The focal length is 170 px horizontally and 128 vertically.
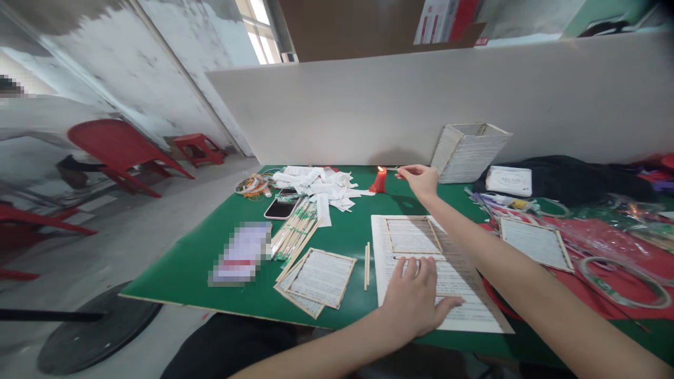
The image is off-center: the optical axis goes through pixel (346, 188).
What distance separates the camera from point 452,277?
0.305m

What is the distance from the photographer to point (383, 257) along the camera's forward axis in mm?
343

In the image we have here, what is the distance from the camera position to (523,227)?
37.4 cm

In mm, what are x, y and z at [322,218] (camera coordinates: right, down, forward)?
(-63, 108, 444)

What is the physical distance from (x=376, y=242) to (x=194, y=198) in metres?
2.100

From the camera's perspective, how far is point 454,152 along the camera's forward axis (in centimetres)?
45.1

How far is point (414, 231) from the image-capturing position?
0.393m

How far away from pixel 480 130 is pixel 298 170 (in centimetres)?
59.7

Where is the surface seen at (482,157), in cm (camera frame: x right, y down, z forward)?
(38.0, -11.7, 46.7)

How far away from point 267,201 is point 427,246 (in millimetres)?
466

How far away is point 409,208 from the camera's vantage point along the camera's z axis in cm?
47.3

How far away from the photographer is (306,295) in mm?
290

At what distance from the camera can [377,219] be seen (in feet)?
1.386

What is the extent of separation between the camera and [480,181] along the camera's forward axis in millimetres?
524

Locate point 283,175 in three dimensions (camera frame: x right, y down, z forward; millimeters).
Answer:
(-199, -54, 527)

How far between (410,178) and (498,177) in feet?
1.059

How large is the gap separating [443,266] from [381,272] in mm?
122

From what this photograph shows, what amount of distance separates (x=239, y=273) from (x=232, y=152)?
10.021ft
